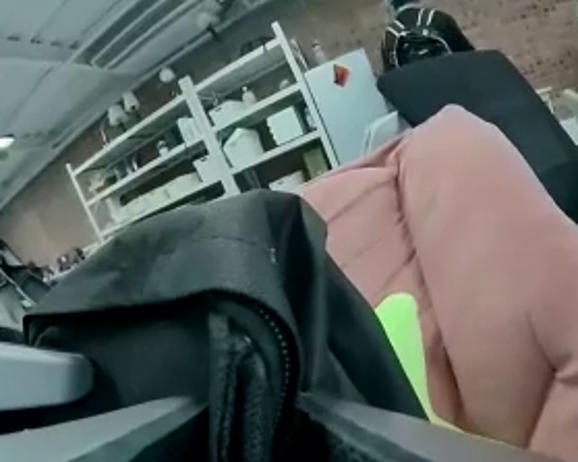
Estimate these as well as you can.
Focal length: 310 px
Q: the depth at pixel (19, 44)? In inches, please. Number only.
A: 78.9
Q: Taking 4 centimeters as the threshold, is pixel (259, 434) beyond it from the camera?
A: Yes.
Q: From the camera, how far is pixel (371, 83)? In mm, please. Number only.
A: 2543
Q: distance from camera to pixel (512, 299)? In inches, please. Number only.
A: 10.6
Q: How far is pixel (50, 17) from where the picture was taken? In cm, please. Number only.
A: 201.5
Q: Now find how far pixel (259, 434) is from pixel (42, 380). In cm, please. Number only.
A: 12.0
